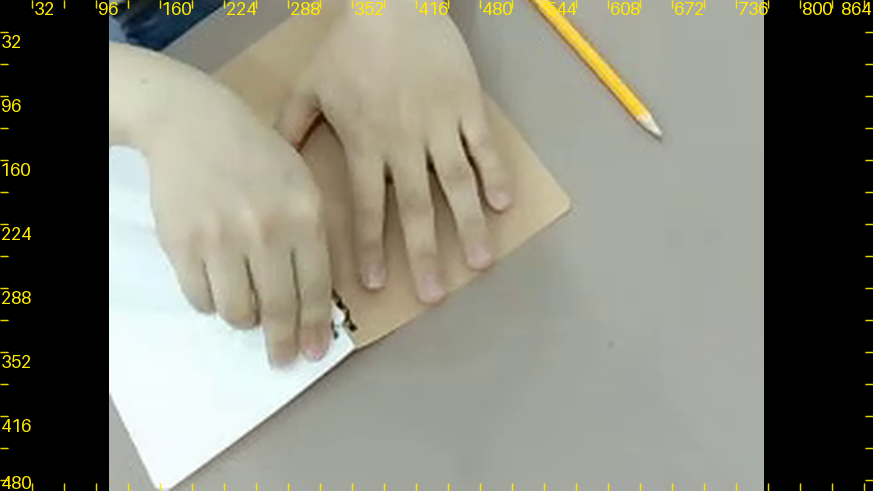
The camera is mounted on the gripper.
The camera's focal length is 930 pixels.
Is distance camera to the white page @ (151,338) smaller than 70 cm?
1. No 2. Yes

2

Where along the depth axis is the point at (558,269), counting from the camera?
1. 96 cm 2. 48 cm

2

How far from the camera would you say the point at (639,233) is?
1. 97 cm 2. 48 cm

2

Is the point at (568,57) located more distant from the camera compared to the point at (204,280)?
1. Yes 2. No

1

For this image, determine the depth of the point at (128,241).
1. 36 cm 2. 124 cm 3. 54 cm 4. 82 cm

3

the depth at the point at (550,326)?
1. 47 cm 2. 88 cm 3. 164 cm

1

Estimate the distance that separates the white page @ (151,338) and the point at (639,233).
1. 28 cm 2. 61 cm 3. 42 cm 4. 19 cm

1

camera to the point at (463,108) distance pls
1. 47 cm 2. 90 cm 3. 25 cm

1

